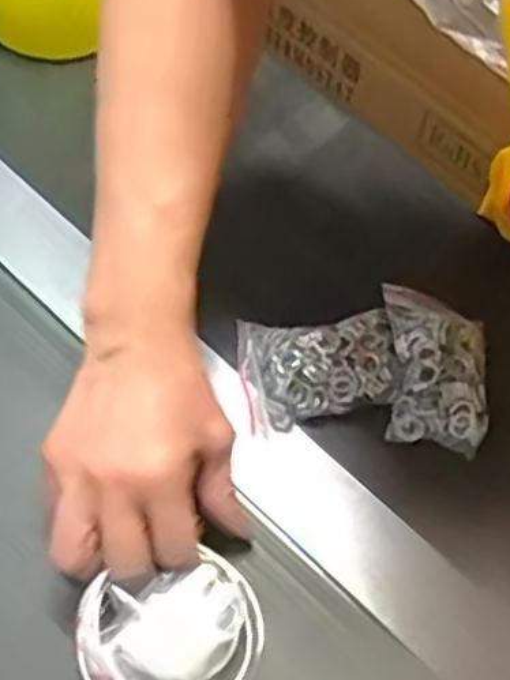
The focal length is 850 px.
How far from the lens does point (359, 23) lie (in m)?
0.710

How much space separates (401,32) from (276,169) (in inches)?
7.99

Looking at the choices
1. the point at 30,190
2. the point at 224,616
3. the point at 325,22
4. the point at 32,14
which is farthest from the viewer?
the point at 325,22

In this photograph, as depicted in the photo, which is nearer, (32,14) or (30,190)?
(30,190)

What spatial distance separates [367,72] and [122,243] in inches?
15.73

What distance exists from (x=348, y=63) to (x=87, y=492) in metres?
0.483

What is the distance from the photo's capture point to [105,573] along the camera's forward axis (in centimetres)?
37.7

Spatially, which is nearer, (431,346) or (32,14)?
(431,346)

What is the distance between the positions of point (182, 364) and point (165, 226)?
0.062 metres

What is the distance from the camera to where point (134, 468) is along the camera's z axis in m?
0.371

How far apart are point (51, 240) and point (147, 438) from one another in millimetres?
214

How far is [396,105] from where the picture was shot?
719 mm

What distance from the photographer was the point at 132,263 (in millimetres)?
394

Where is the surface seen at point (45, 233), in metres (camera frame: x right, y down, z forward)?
(-0.131, -0.064, 0.542)

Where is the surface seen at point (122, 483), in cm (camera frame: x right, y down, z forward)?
(-5.9, 6.4, 37.1)

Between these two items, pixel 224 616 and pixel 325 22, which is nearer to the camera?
pixel 224 616

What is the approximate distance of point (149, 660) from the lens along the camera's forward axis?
1.166ft

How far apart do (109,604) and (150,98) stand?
0.755 feet

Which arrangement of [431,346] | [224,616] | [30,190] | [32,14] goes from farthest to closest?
[32,14] → [30,190] → [431,346] → [224,616]

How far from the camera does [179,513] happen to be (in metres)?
0.374

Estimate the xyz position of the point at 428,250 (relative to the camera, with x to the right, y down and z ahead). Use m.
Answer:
(0.108, -0.054, 0.543)

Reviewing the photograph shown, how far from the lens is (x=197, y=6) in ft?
1.284

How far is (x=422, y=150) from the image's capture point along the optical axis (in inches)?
28.36
